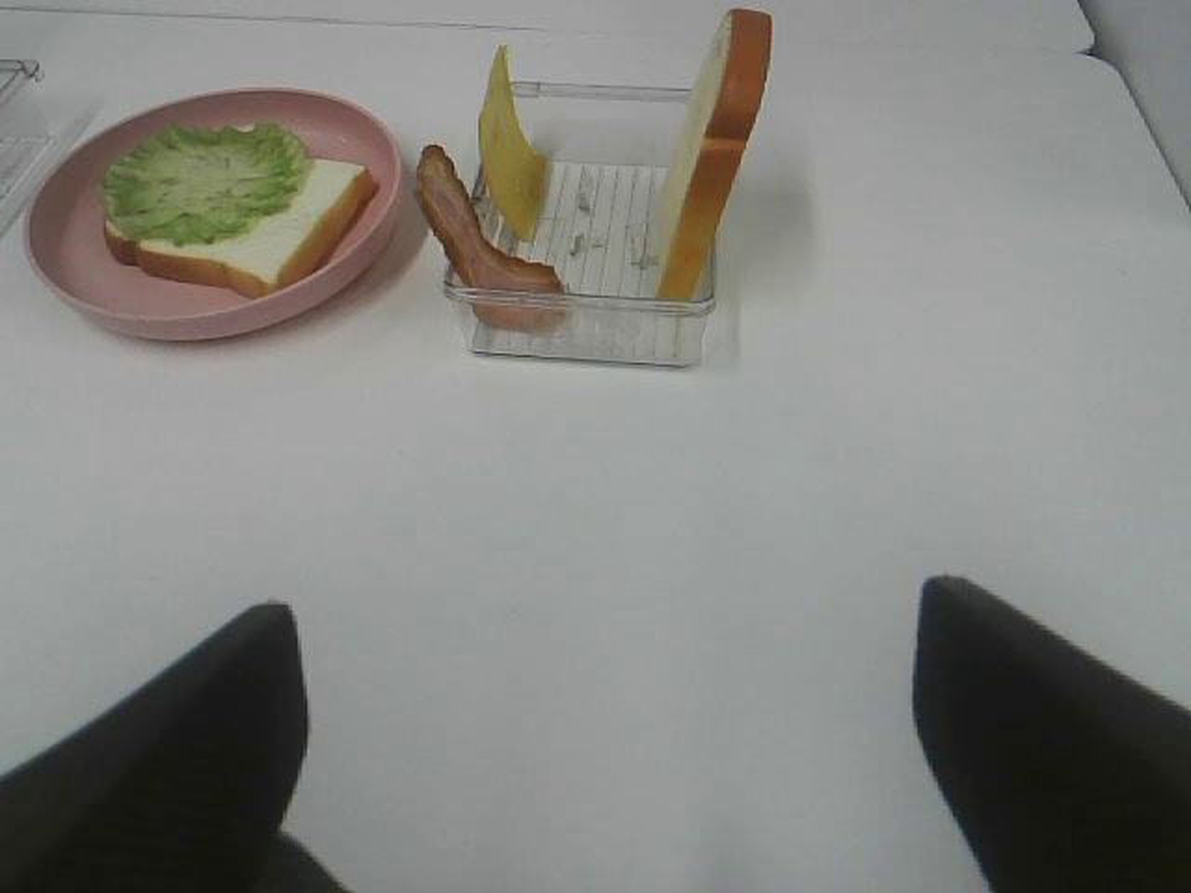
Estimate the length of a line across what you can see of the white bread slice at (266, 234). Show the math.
Real span ≈ 12.2 cm
Edges: (146, 270), (361, 206)
Apparent span = √((361 - 146)² + (270 - 206)²) = 224 px
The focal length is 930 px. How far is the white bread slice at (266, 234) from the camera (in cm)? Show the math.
Depth = focal length · real span / apparent span = 930 · 12.2 / 224 = 50.7 cm
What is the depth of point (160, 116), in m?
0.583
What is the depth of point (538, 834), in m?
0.335
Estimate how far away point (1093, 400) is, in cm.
46.3
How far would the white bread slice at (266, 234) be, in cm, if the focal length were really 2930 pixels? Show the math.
Depth = focal length · real span / apparent span = 2930 · 12.2 / 224 = 159.6 cm
